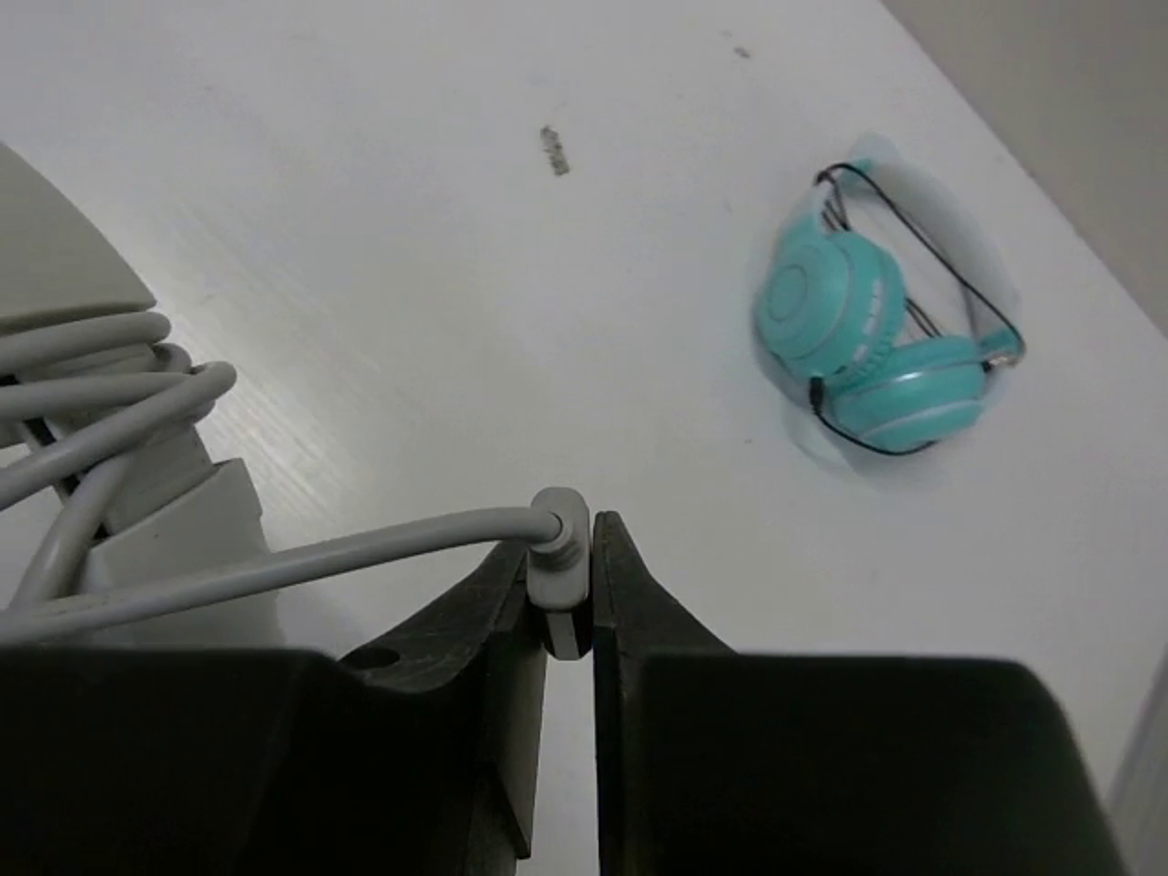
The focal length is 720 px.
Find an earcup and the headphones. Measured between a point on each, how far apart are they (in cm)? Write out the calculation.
Earcup: pixel (922, 396), depth ≈ 39.1 cm
Headphones: pixel (833, 309), depth ≈ 38.3 cm
Difference across the image ≈ 7.0 cm
Depth difference = 39.1 - 38.3 = 0.8 cm
Total distance = √(difference across the image² + depth difference²) = √(7.0² + 0.8²) = 7.0 cm
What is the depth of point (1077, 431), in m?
0.53
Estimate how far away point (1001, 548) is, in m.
0.48
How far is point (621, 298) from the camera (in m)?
0.41
